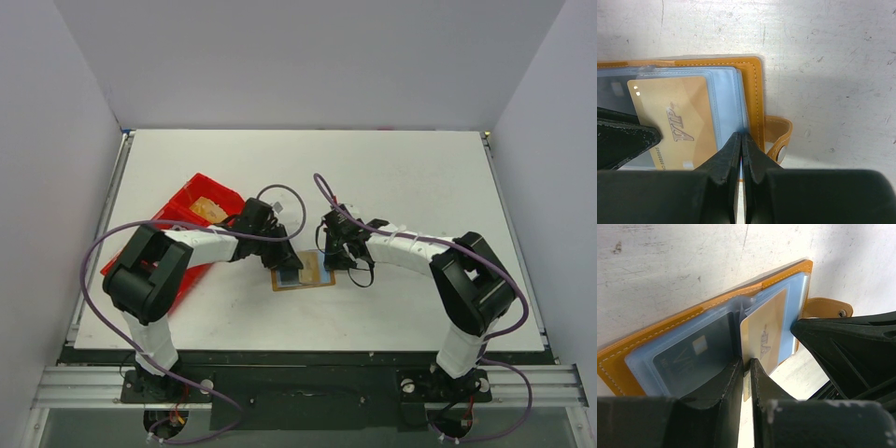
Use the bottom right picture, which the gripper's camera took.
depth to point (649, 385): 0.11 m
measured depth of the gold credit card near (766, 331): 0.15 m
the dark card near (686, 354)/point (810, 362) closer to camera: the dark card near (686, 354)
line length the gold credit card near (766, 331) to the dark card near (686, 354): 0.06 m
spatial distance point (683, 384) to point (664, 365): 0.02 m
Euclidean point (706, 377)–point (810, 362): 0.19 m
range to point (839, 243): 0.19 m
